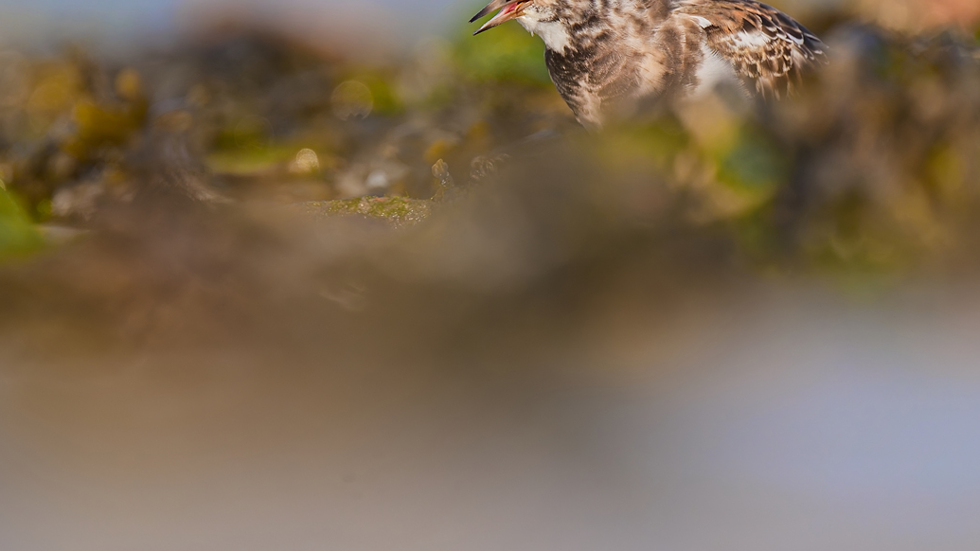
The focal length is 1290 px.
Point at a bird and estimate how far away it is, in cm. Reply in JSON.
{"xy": [646, 34], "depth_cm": 76.0}
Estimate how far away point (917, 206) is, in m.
0.539
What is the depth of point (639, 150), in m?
0.514
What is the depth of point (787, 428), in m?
0.514
